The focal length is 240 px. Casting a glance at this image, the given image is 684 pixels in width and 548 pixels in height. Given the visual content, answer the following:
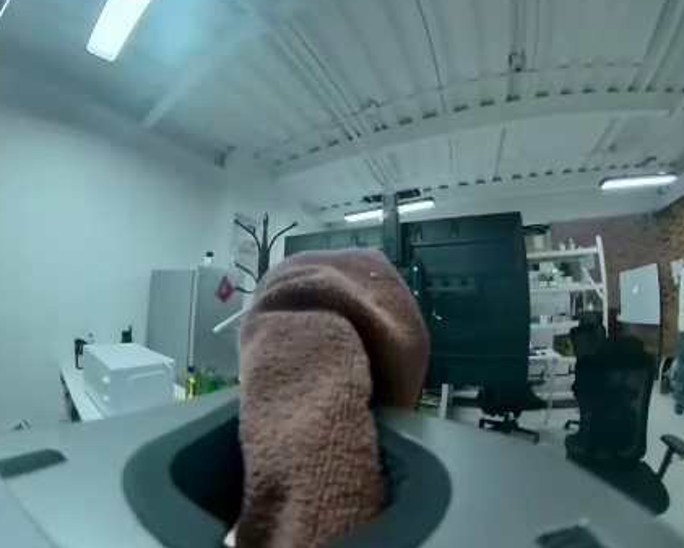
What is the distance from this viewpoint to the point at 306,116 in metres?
1.968

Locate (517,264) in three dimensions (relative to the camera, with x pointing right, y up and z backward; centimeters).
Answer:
(73.1, 3.2, -95.1)

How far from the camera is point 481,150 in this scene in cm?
248.6

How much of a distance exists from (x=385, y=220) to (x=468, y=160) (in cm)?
236.7

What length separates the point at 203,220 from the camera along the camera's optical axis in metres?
2.051

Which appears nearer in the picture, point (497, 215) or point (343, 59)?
point (497, 215)

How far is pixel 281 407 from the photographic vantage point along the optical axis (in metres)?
0.068

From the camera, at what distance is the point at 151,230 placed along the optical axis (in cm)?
159.1

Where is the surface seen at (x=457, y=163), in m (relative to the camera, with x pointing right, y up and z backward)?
(1.440, 1.304, -2.782)

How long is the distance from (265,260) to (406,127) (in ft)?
6.251

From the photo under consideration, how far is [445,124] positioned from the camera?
196.7cm

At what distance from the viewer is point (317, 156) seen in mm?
2492

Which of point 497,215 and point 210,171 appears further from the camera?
point 210,171

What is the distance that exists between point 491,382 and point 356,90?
2.094m

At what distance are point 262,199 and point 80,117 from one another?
76.35 inches

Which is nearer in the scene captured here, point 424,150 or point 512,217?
point 512,217

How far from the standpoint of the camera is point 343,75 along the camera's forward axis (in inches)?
60.69

